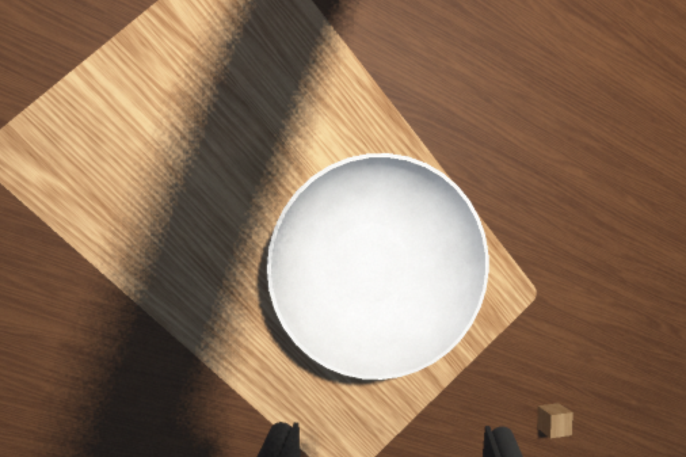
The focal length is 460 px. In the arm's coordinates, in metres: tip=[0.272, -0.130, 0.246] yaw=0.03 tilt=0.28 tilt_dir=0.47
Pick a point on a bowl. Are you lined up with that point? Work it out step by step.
Bowl: pixel (377, 266)
Where the gripper would land: (314, 294)
Error right in the image ≈ 0.062 m
Error up in the image ≈ 0.025 m
Image right, in the arm's axes = (cos(yaw), sin(yaw)) = (cos(0.03), sin(0.03)) = (1.000, 0.030)
Image up, in the arm's axes = (-sin(yaw), cos(yaw)) = (-0.030, 1.000)
Move = error right × image right + error up × image up = 0.062 × (1.000, 0.030) + 0.025 × (-0.030, 1.000) = (0.061, 0.027) m
New position = tip + move = (0.272, -0.130) + (0.061, 0.027) = (0.333, -0.103) m
Distance to move = √(0.061² + 0.027²) = 0.067 m
Lined up (within 0.02 m)? 0.067 ≥ 0.02, so no
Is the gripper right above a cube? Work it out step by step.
Cube: pixel (555, 421)
Where the gripper would land: (314, 294)
Error right in the image ≈ 0.258 m
Error up in the image ≈ -0.141 m
Image right, in the arm's axes = (cos(yaw), sin(yaw)) = (cos(0.03), sin(0.03)) = (1.000, 0.030)
Image up, in the arm's axes = (-sin(yaw), cos(yaw)) = (-0.030, 1.000)
Move = error right × image right + error up × image up = 0.258 × (1.000, 0.030) + (-0.141) × (-0.030, 1.000) = (0.262, -0.133) m
New position = tip + move = (0.272, -0.130) + (0.262, -0.133) = (0.534, -0.263) m
Distance to move = √(0.262² + (-0.133)²) = 0.294 m
Lined up (within 0.02 m)? 0.294 ≥ 0.02, so no
